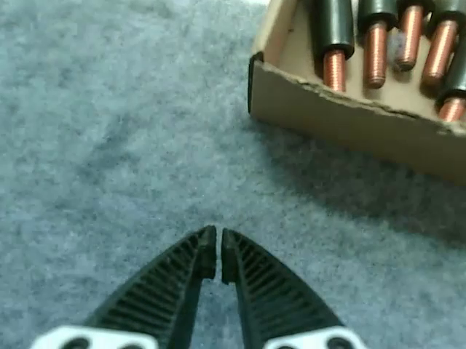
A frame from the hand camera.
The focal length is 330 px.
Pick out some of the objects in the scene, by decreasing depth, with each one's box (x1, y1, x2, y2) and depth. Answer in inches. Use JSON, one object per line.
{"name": "black copper threaded bolt", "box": [395, 0, 435, 71], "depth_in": 6.1}
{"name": "black copper threaded bolt", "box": [358, 0, 398, 89], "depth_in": 6.0}
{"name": "black copper threaded bolt", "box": [422, 0, 466, 89], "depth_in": 6.0}
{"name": "black copper threaded bolt", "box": [312, 0, 355, 92], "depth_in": 5.8}
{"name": "cardboard box", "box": [248, 0, 466, 185], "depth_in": 4.4}

